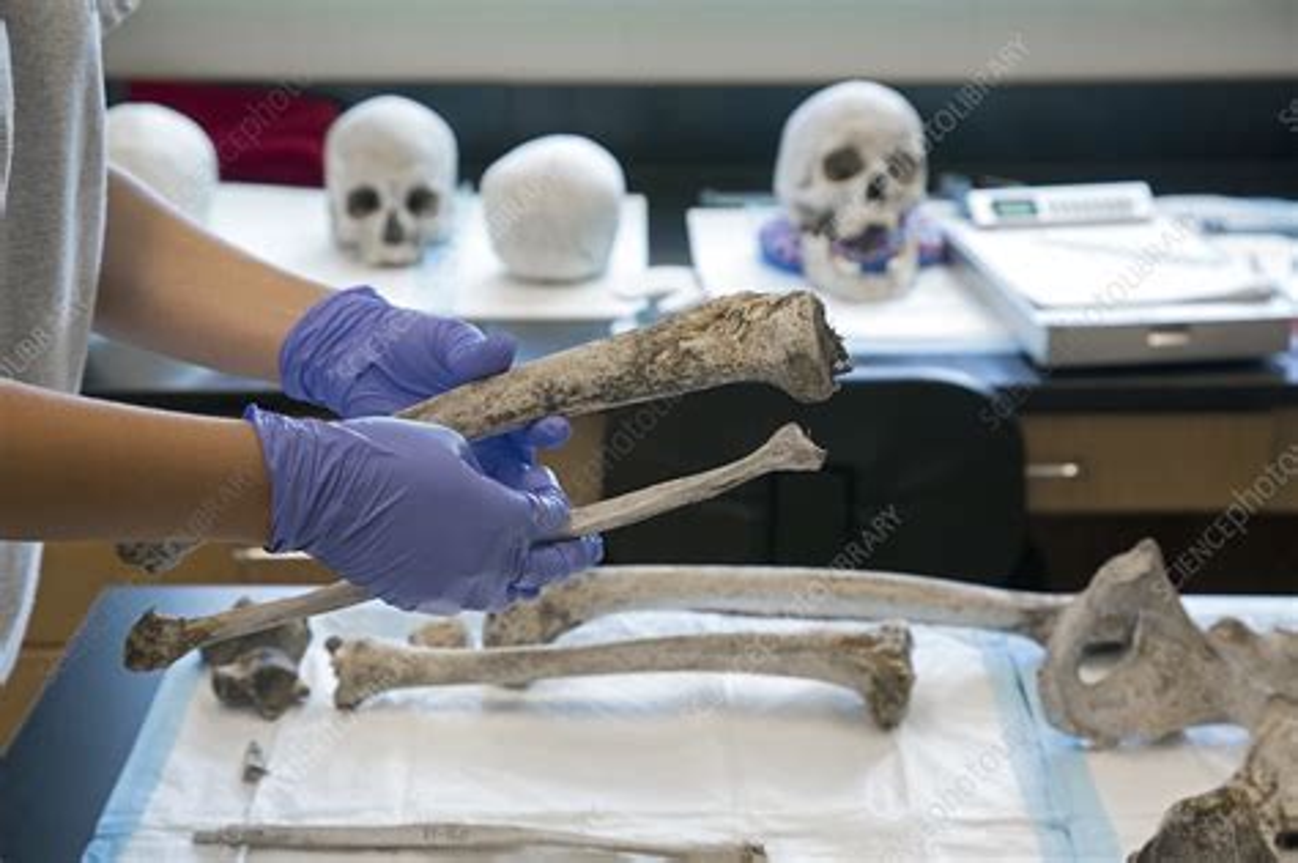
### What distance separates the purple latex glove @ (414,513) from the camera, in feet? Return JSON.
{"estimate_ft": 5}

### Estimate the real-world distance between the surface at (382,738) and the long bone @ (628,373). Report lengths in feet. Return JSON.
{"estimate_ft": 1}

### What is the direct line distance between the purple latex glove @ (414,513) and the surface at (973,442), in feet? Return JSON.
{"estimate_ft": 2}

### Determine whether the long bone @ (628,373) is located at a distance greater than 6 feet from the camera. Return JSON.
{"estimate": false}

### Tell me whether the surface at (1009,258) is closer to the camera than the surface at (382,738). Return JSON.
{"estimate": false}

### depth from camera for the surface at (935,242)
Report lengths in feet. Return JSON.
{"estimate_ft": 7}

